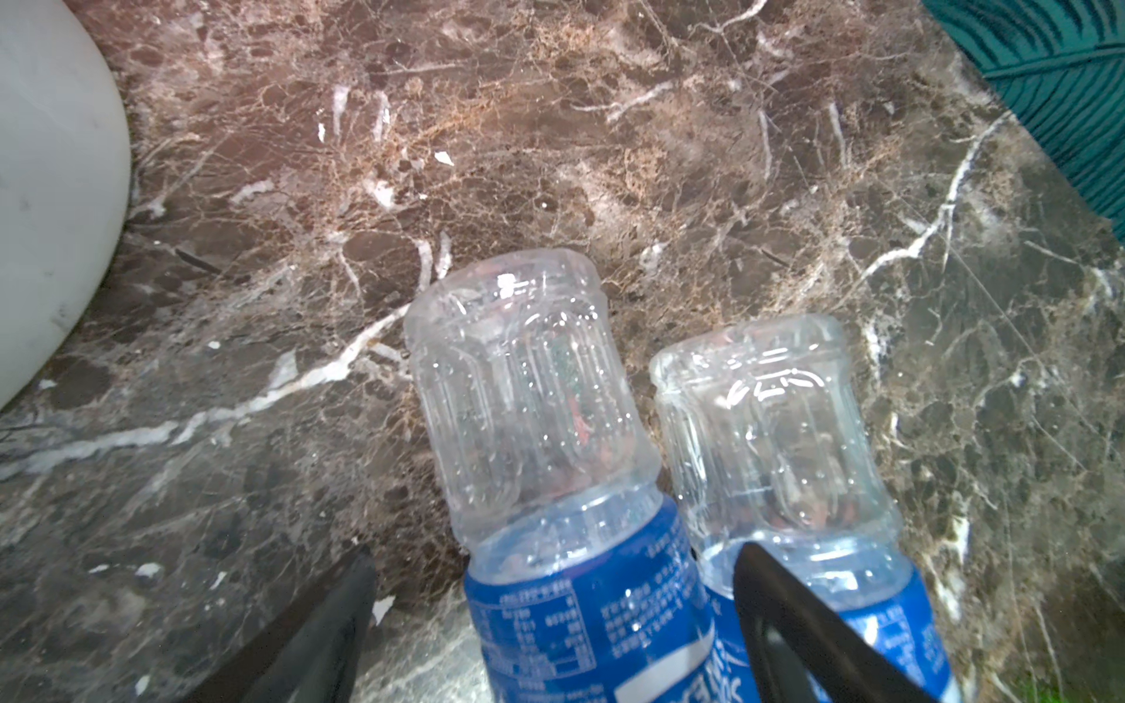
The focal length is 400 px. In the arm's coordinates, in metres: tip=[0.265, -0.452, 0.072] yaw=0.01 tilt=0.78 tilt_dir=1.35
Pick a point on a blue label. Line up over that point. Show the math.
Blue label: at (599, 633)
Spot straight below the gripper: (548, 567)
Gap right in the image: about 0.010 m
Gap up in the image: about -0.011 m
Image right, in the arm's axes = (cos(yaw), sin(yaw)) = (cos(0.01), sin(0.01)) = (1.000, 0.010)
Image up, in the arm's axes = (-sin(yaw), cos(yaw)) = (-0.010, 1.000)
Move = gap right * image right + gap up * image up = 0.010 * (1.000, 0.010) + (-0.011) * (-0.010, 1.000) = (0.010, -0.011) m
New position = tip + move = (0.265, -0.452) + (0.010, -0.011) = (0.275, -0.463) m
Distance to move = sqrt(0.010^2 + (-0.011)^2) = 0.015 m
Lined up already (within 0.02 m)? 0.015 < 0.02, so yes
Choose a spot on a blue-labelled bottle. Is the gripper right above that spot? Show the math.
Blue-labelled bottle: at (775, 477)
Spot straight below the gripper: (548, 567)
Gap right in the image: about 0.066 m
Gap up in the image: about 0.018 m
Image right, in the arm's axes = (cos(yaw), sin(yaw)) = (cos(0.01), sin(0.01)) = (1.000, 0.010)
Image up, in the arm's axes = (-sin(yaw), cos(yaw)) = (-0.010, 1.000)
Move = gap right * image right + gap up * image up = 0.066 * (1.000, 0.010) + 0.018 * (-0.010, 1.000) = (0.066, 0.019) m
New position = tip + move = (0.265, -0.452) + (0.066, 0.019) = (0.331, -0.433) m
Distance to move = sqrt(0.066^2 + 0.019^2) = 0.069 m
Lined up (within 0.02 m)? 0.069 >= 0.02, so no
